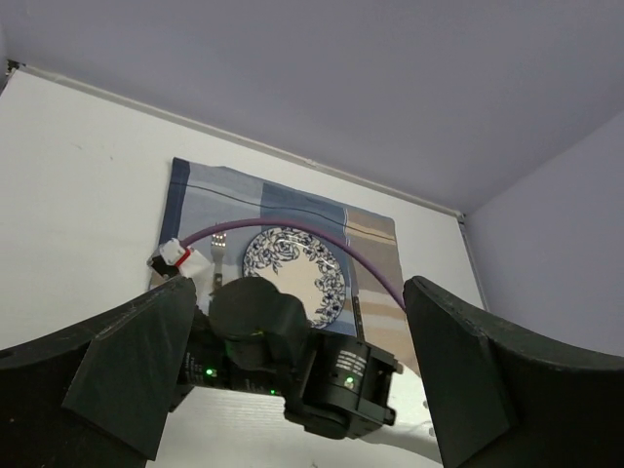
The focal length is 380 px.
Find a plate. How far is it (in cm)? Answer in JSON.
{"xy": [289, 257], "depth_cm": 74.5}
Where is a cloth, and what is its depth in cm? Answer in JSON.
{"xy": [207, 195], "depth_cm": 72.2}
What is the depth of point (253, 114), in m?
0.822
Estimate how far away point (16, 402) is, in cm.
6.1
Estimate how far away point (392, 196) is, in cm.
102.9
